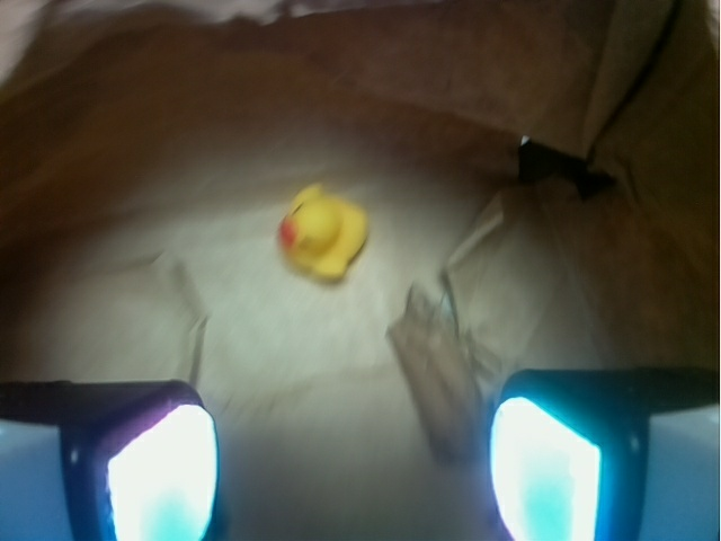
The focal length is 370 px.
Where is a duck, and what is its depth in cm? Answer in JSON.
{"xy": [323, 228], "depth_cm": 13.3}
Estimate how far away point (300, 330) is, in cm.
14.0
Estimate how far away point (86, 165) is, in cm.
12.0
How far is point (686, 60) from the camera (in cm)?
6.1
